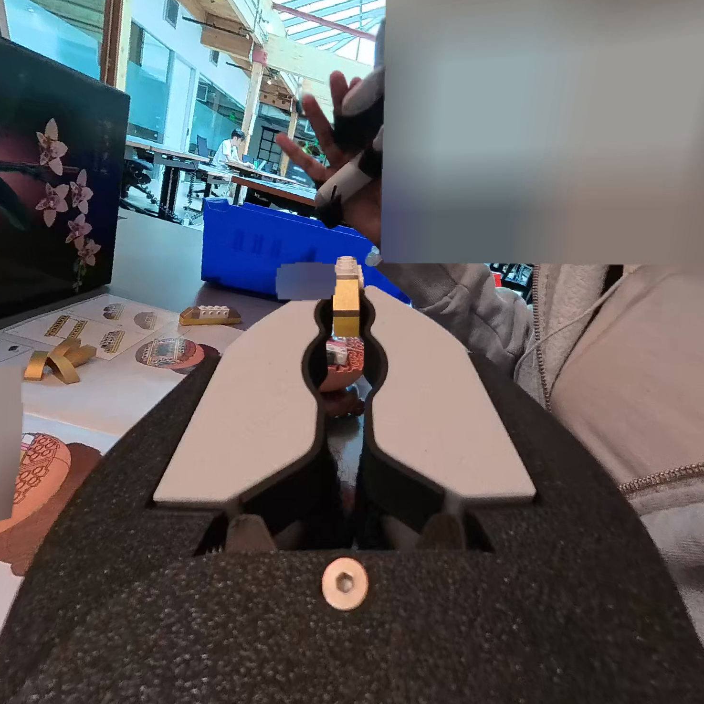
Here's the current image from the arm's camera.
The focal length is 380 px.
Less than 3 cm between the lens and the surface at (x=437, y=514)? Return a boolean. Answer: false
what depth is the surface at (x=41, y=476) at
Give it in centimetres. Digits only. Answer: 17.3
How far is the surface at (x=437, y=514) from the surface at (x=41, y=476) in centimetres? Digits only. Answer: 18.8
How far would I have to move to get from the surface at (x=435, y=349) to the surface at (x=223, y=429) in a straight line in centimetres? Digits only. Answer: 5.3
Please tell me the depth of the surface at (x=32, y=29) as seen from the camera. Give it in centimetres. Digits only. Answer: 387.4
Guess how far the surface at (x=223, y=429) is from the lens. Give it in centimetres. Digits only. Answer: 7.8
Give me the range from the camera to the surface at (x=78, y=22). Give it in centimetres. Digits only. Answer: 417.4
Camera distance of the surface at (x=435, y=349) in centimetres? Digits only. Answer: 9.7
